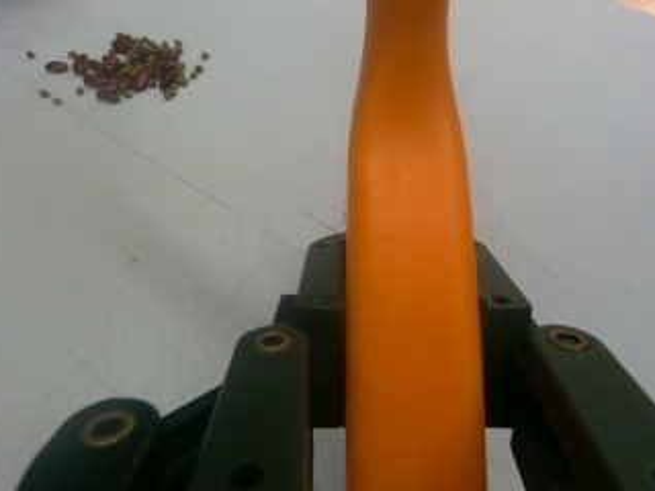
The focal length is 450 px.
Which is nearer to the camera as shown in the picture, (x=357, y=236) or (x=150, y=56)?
(x=357, y=236)

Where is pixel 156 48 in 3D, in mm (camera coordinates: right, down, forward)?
(-110, -127, 291)

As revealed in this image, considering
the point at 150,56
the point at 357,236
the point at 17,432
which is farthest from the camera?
the point at 150,56

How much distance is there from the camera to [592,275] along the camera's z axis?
0.639 feet

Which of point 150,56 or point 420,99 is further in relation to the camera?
point 150,56

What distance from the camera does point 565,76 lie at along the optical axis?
0.27 metres

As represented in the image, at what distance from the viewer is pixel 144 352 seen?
0.607ft

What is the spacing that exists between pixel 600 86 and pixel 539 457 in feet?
0.89

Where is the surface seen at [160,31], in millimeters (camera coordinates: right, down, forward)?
(-112, -145, 305)

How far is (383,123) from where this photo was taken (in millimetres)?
88

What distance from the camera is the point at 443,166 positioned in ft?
0.28

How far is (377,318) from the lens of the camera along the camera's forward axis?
75mm

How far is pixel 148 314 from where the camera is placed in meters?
0.19

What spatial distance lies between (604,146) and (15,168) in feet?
1.04

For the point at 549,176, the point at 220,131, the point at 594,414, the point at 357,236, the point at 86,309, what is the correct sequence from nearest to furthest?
the point at 594,414 < the point at 357,236 < the point at 86,309 < the point at 549,176 < the point at 220,131

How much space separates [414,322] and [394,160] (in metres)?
0.03

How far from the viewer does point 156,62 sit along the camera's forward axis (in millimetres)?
281

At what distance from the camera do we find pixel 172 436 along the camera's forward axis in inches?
2.56

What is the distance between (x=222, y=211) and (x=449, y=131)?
0.15 m

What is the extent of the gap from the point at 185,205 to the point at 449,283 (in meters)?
0.18

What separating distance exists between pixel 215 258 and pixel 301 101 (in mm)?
113

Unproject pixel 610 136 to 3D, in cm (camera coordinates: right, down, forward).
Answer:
(15.9, -6.2, 24.0)

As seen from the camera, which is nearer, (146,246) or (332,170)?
(146,246)
